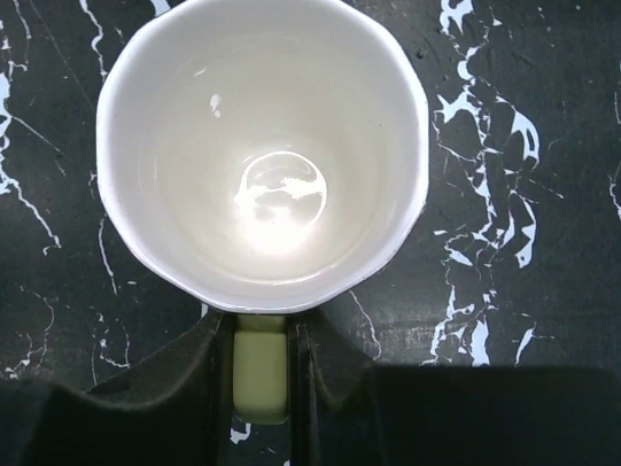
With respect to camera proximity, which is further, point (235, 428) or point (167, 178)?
point (235, 428)

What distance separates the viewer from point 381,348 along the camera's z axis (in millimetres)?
234

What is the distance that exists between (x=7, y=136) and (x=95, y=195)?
58 mm

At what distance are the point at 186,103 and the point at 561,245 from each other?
20.4 cm

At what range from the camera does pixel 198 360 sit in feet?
0.28

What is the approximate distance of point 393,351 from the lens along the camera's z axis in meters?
0.23

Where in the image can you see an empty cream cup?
(262, 145)

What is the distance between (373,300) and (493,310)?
2.42 inches

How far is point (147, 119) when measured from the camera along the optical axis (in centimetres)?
10.7

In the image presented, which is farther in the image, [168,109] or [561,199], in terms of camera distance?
[561,199]

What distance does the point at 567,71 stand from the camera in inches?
9.24

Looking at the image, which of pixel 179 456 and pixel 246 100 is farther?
pixel 246 100

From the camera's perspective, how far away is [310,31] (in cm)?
10.4

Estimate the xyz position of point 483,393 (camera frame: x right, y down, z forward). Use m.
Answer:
(0.013, 0.012, 0.033)

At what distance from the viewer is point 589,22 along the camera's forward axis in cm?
23.5

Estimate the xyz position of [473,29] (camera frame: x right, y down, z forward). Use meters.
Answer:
(0.082, -0.102, 0.234)

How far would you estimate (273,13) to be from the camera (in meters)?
0.10
